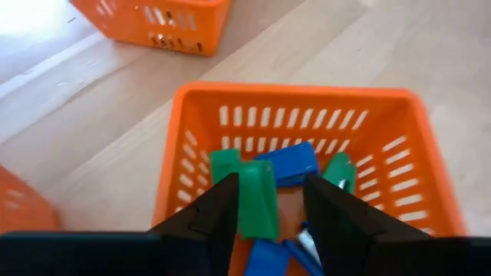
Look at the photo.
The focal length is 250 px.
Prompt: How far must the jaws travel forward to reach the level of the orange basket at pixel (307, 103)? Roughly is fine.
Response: 0.02 m

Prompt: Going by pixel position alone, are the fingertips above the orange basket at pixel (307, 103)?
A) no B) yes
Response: A

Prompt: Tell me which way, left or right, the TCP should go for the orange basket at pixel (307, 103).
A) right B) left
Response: A

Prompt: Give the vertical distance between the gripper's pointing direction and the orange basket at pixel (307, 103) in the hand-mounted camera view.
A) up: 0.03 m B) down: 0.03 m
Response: A

